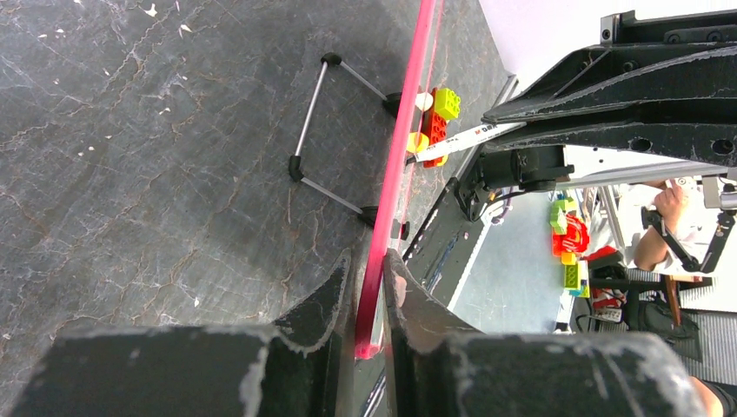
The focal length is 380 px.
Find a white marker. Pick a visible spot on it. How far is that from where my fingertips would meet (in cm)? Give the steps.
Where the fingertips would meet: at (369, 256), depth ≈ 14.9 cm
White marker: at (484, 132), depth ≈ 22.3 cm
Ahead = object depth - fingertip depth = 22.3 - 14.9 = 7.4 cm
Right of the fingertips ≈ 6.7 cm
Down from the fingertips ≈ -6.4 cm
Total distance = √(ahead² + right² + down²) = √(7.4² + 6.7² + (-6.4)²) = 11.9 cm
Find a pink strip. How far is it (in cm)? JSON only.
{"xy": [395, 164], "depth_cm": 14.3}
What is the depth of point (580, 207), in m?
1.061
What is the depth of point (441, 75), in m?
0.593
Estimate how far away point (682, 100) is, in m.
0.185
